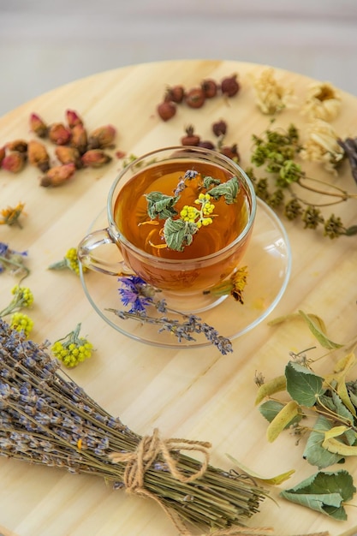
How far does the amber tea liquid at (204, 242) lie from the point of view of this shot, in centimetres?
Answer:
About 67.5 centimetres
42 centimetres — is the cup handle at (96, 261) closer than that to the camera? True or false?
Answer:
False
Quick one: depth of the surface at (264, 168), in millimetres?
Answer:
About 786 millimetres
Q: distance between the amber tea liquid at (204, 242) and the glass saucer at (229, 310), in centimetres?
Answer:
About 6.0 centimetres
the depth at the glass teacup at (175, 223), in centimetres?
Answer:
About 64.4 centimetres
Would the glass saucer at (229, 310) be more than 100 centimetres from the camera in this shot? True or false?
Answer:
False
